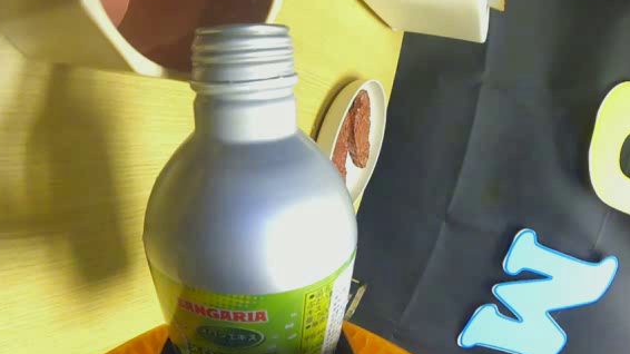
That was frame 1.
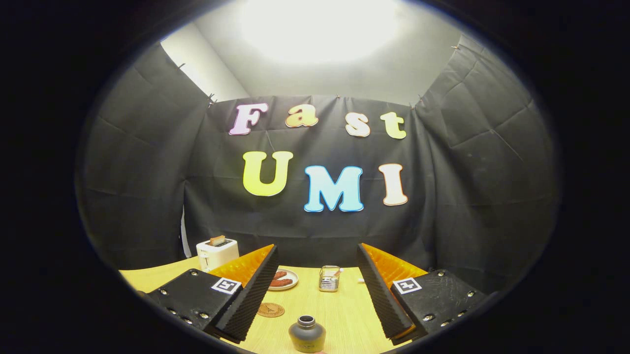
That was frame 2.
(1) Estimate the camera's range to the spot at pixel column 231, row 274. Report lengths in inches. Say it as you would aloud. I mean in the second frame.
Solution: three inches
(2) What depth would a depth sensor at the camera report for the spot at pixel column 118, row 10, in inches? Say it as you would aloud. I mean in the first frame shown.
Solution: six inches
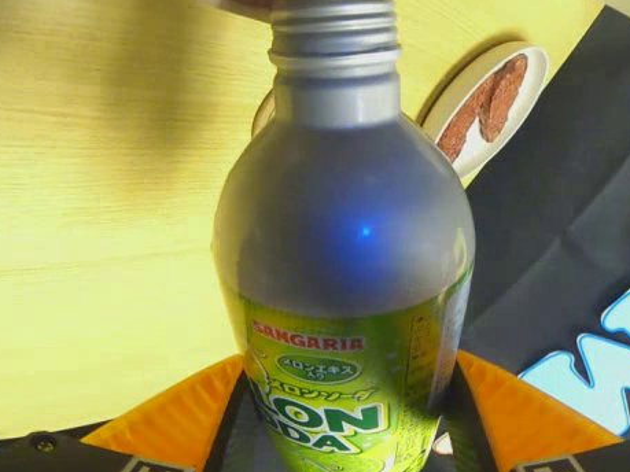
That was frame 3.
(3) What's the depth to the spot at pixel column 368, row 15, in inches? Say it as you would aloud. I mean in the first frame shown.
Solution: eighteen inches
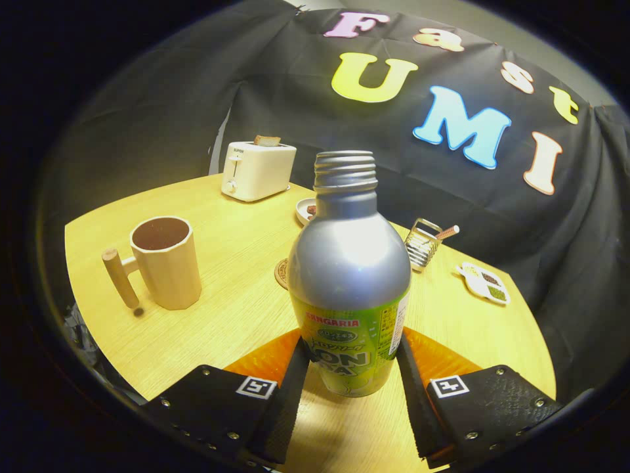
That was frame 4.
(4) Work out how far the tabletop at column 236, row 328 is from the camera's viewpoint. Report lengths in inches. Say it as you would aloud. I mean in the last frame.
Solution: nine inches
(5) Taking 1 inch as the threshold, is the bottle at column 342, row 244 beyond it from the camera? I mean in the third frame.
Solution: yes
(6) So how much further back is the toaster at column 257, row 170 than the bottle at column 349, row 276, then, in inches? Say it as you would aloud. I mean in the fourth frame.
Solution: seventeen inches
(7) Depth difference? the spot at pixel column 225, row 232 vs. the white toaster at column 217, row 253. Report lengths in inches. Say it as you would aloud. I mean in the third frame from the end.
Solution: fourteen inches
